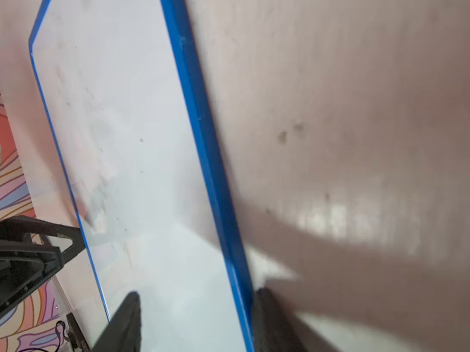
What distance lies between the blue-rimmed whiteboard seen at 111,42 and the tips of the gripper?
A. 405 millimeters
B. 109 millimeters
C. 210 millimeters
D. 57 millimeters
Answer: B
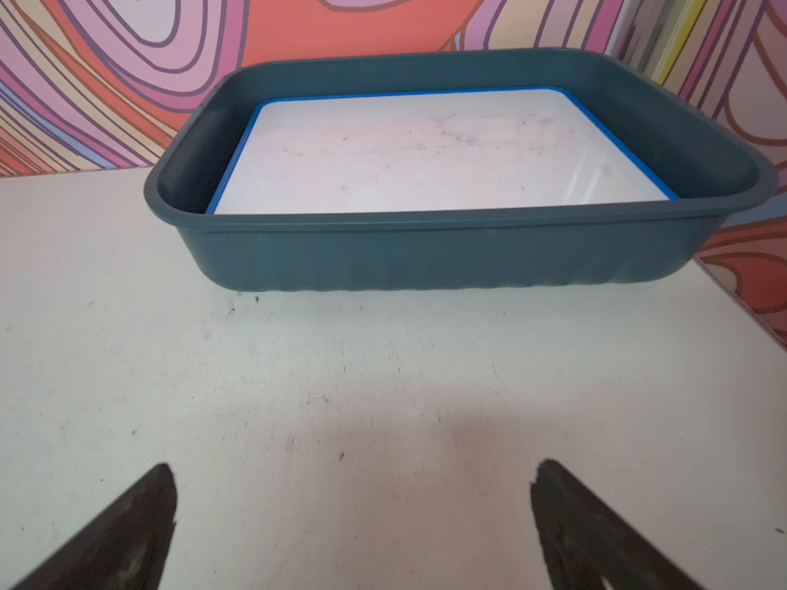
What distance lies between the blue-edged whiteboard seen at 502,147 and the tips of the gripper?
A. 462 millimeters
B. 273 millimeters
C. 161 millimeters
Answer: B
